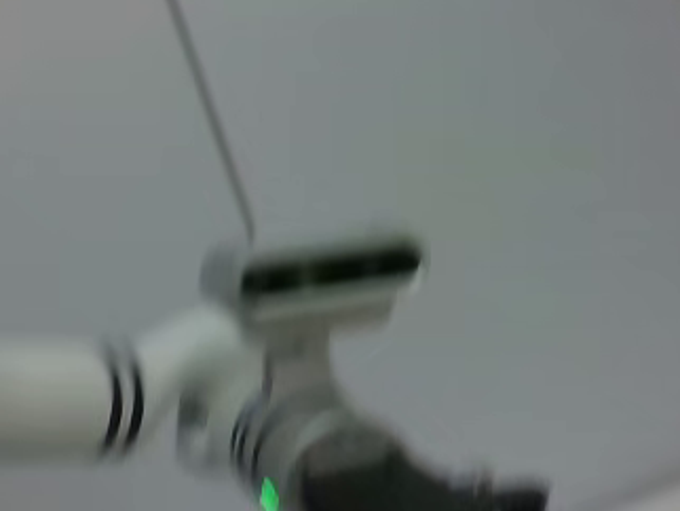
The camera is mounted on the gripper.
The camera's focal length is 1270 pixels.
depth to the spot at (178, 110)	96 cm.
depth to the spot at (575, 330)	102 cm.
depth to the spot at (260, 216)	96 cm.
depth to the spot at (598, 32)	102 cm.
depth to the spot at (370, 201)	98 cm.
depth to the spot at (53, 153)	94 cm.
